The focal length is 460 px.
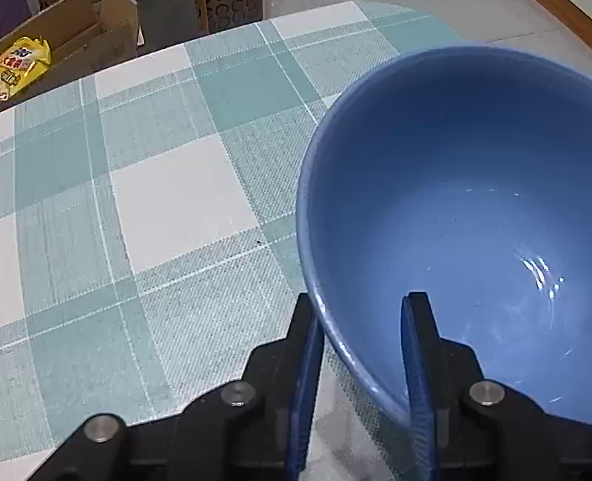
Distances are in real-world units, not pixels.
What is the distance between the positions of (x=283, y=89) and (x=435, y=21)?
15.6cm

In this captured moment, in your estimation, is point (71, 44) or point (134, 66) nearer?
point (134, 66)

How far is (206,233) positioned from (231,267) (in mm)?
26

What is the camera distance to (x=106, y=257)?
248mm

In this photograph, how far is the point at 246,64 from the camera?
0.32 metres

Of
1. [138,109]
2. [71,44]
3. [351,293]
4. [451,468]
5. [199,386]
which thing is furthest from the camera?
[71,44]

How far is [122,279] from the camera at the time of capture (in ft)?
0.79

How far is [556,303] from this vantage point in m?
0.19

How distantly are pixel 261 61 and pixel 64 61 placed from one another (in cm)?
40.6

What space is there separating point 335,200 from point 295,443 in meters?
0.10

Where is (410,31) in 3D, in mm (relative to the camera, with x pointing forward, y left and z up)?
(337, -91, 172)

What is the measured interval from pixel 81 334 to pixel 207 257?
0.08m

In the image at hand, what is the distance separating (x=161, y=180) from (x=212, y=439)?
8.81 inches

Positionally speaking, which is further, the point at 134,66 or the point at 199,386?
the point at 134,66

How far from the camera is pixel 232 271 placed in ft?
0.79

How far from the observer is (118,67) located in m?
0.32

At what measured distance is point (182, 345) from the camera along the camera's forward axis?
8.78 inches

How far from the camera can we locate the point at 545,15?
1.08 metres

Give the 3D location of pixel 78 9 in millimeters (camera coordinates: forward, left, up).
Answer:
(672, 409, 393)

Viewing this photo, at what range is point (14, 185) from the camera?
0.899ft

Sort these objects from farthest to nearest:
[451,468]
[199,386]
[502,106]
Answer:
[199,386] → [502,106] → [451,468]

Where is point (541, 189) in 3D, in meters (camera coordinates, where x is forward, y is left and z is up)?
(0.195, -0.118, 0.023)

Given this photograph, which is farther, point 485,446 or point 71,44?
point 71,44
